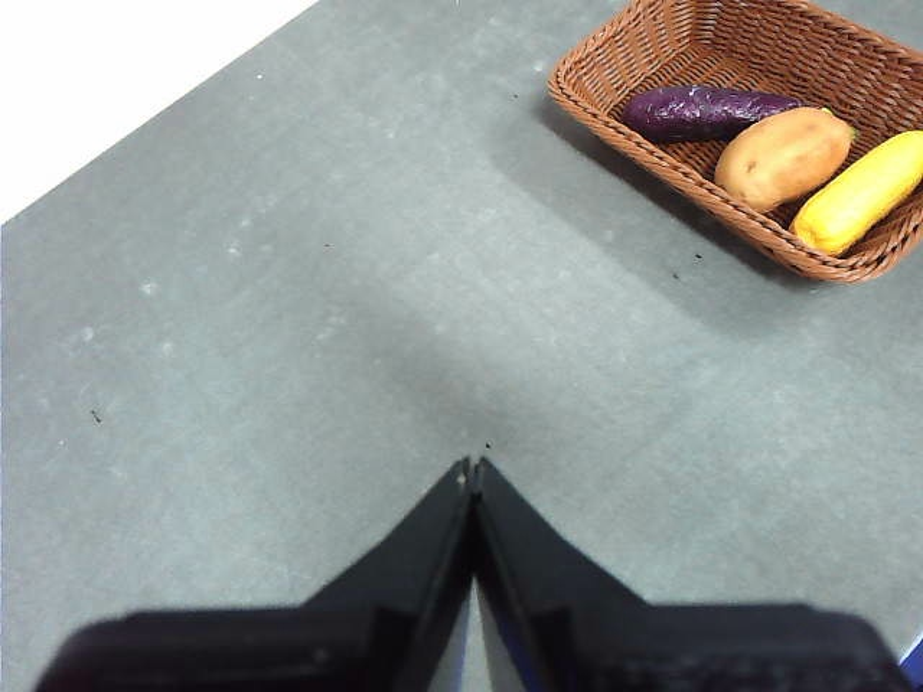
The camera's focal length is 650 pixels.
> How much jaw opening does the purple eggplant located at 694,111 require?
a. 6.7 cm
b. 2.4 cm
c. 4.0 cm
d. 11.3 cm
c
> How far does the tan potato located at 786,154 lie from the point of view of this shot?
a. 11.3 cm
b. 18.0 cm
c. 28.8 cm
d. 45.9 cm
d
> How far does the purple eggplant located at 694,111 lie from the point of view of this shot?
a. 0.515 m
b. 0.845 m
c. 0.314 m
a
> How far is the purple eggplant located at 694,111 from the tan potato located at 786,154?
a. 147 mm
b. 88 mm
b
